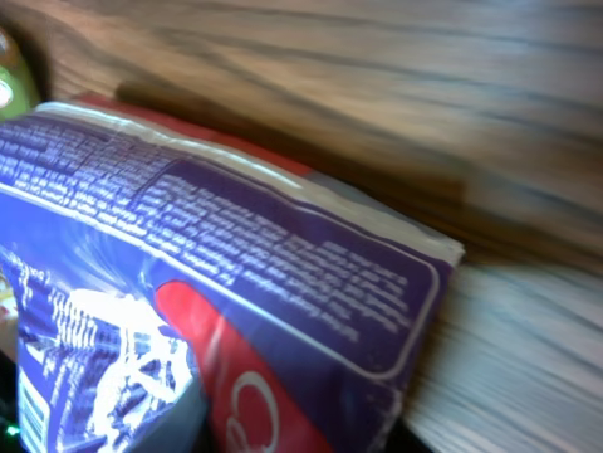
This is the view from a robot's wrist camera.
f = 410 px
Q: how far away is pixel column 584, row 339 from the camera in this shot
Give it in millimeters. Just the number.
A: 91
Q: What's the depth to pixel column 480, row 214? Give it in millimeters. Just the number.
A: 91
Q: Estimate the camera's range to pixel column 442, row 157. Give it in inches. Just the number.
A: 3.5
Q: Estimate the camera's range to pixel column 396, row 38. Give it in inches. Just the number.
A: 3.3
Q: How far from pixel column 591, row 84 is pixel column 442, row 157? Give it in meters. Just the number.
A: 0.028
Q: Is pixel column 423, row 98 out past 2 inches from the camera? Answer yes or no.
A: yes
